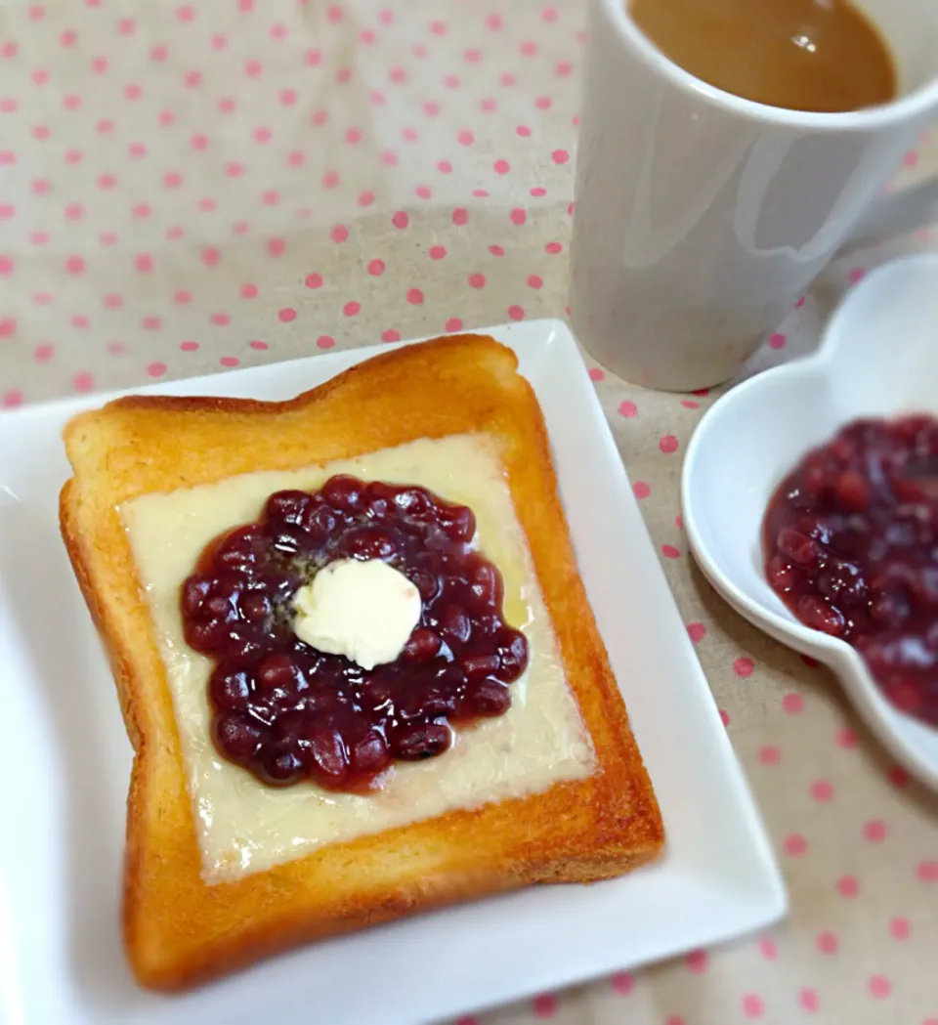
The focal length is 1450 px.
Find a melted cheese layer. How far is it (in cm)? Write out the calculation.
Pixel: (410, 788)
Opposite edges: (156, 627), (578, 717)
Apparent size = √((578 − 156)² + (717 − 627)²) = 431 px
Real size ≈ 9.9 cm
Distance = focal length × real size ÷ apparent size = 1450 × 9.9 ÷ 431 = 33.3 cm
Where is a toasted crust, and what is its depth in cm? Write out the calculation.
Pixel: (408, 853)
Opposite edges: (295, 402), (382, 919)
Apparent size = √((382 − 295)² + (919 − 402)²) = 524 px
Real size ≈ 12.0 cm
Distance = focal length × real size ÷ apparent size = 1450 × 12.0 ÷ 524 = 33.2 cm
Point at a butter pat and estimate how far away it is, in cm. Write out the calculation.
Pixel: (358, 611)
Opposite edges: (293, 609), (419, 612)
Apparent size = √((419 − 293)² + (612 − 609)²) = 126 px
Real size ≈ 2.8 cm
Distance = focal length × real size ÷ apparent size = 1450 × 2.8 ÷ 126 = 32.2 cm
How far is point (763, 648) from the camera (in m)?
0.361
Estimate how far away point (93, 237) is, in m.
0.415
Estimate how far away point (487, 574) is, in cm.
33.9
